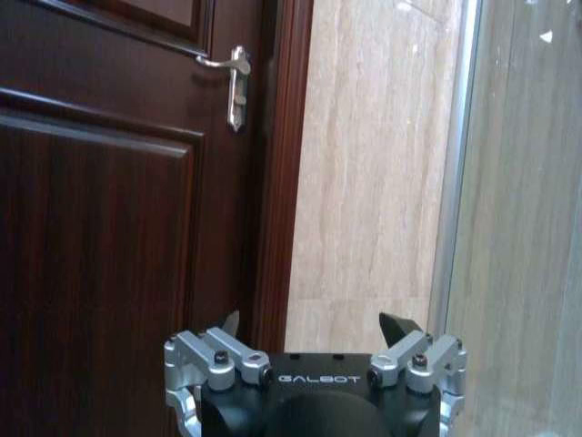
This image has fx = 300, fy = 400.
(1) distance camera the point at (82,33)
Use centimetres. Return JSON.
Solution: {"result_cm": 55.6}
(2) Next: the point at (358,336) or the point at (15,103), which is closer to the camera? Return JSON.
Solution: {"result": "point at (15,103)"}
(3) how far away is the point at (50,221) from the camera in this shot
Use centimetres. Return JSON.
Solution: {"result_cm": 56.0}
